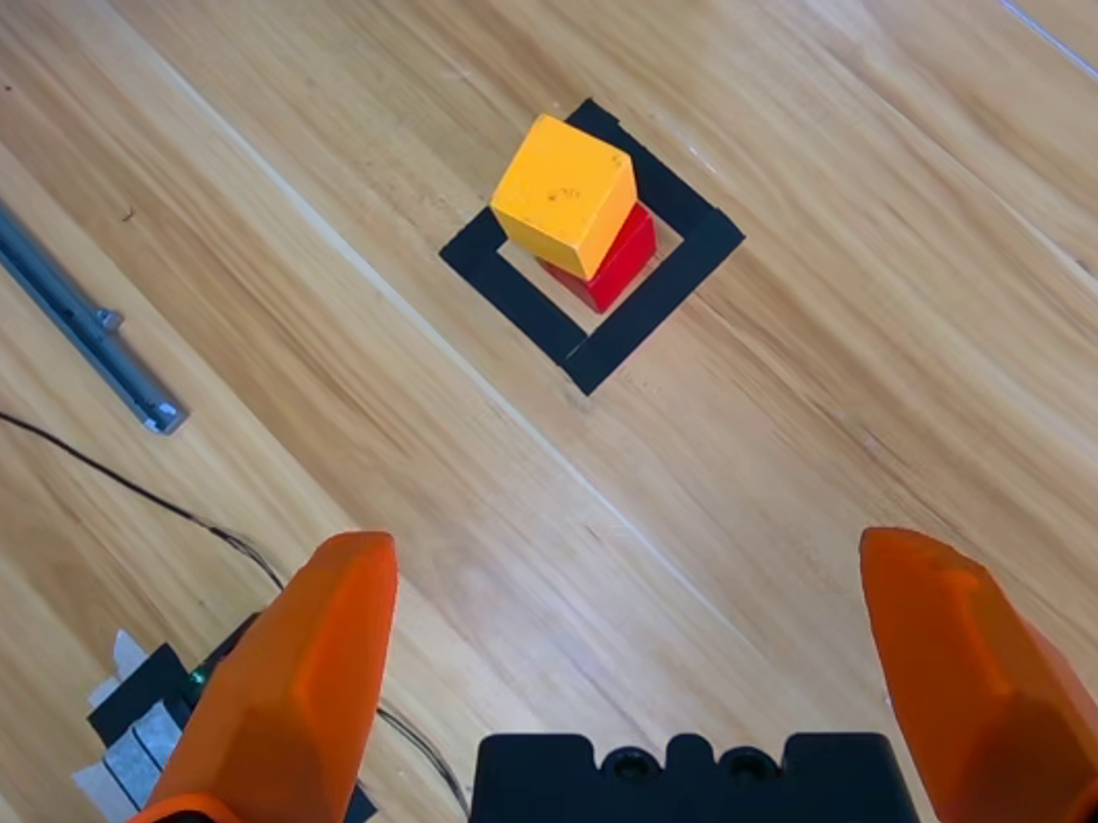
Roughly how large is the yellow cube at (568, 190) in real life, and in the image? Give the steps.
True span ≈ 4.9 cm
Edge pixels: (534, 252), (598, 139)
Apparent span = √((598 − 534)² + (252 − 139)²) = 130 px
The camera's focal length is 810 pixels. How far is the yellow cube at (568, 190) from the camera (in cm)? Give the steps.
Distance from the camera = focal length × true span ÷ apparent span = 810 × 4.9 ÷ 130 = 30.5 cm
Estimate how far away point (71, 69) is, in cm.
41.9
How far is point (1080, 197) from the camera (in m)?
0.349
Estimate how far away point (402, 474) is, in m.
0.381
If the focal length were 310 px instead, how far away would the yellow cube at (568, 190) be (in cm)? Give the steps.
Distance from the camera = focal length × true span ÷ apparent span = 310 × 4.9 ÷ 130 = 11.7 cm
